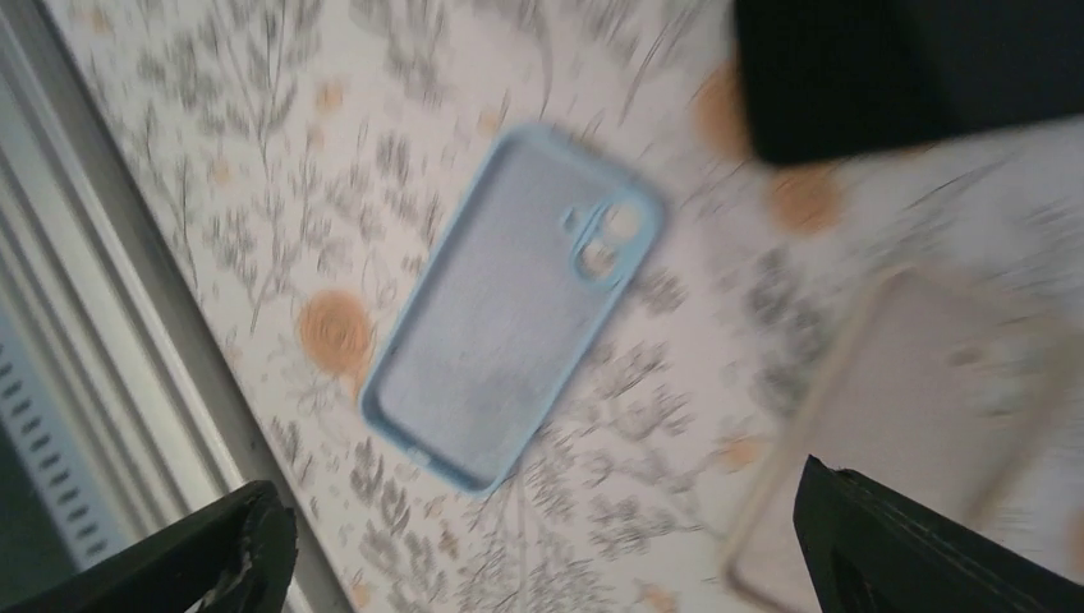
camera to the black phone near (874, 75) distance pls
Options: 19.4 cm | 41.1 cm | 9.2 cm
19.4 cm
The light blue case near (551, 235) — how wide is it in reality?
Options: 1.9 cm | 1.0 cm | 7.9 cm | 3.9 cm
7.9 cm
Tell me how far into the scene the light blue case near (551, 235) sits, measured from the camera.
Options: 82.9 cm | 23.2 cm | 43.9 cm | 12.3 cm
23.2 cm
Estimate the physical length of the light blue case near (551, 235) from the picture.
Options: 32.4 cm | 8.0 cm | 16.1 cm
16.1 cm
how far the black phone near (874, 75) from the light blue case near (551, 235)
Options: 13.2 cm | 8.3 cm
13.2 cm
